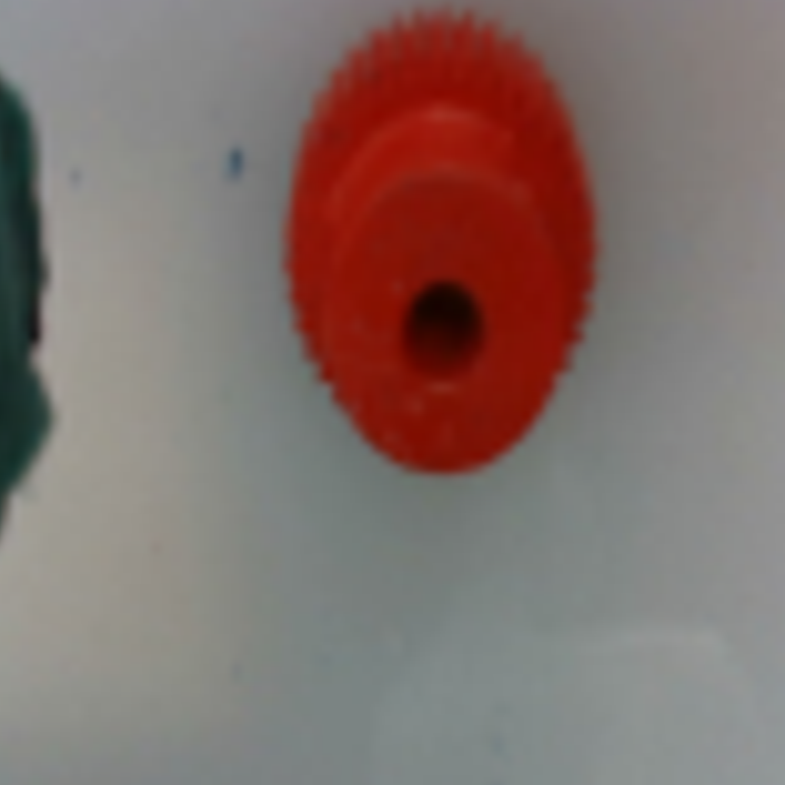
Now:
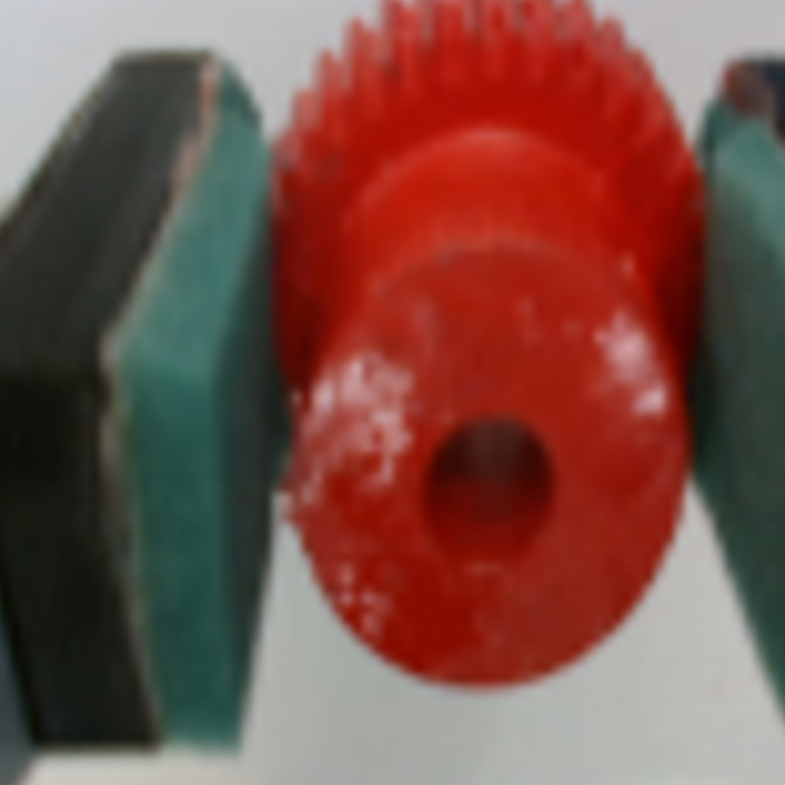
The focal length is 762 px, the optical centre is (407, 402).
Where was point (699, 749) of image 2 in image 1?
out of view
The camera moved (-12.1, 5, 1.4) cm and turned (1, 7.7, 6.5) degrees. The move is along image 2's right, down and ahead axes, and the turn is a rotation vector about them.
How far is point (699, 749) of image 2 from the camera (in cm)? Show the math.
Same point in image 1: out of view, so can't triangulate
Depth ~ 31.1 cm
